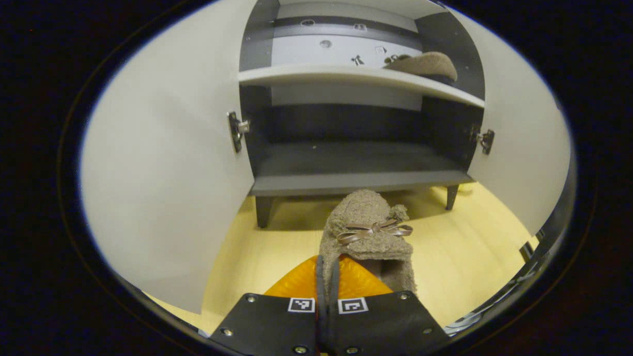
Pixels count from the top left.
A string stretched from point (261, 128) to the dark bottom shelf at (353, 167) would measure 20 cm.
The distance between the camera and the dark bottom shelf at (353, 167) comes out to 28 cm.
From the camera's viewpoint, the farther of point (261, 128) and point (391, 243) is point (261, 128).
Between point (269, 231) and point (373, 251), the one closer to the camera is point (373, 251).
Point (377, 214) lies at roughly 14 cm from the camera.
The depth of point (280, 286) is 8 cm.
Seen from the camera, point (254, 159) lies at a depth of 27 cm.
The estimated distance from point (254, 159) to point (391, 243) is 25 cm.
